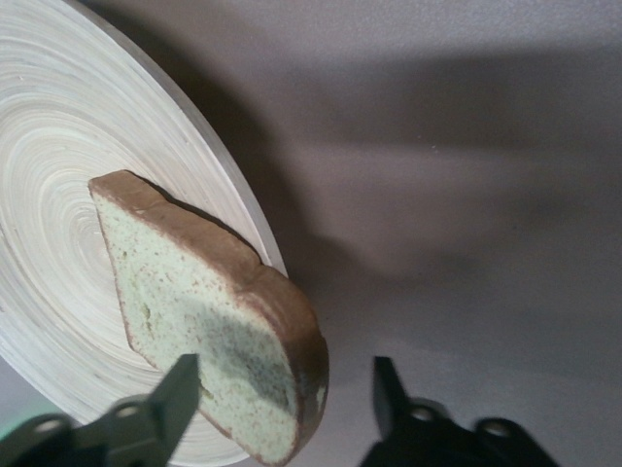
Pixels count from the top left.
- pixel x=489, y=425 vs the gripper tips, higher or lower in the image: Lower.
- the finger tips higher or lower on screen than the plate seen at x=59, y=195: Lower.
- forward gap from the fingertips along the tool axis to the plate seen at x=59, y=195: 7.6cm.
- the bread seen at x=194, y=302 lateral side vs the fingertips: Left.
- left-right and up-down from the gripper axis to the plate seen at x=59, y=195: Left by 14.4cm and up by 7.6cm.
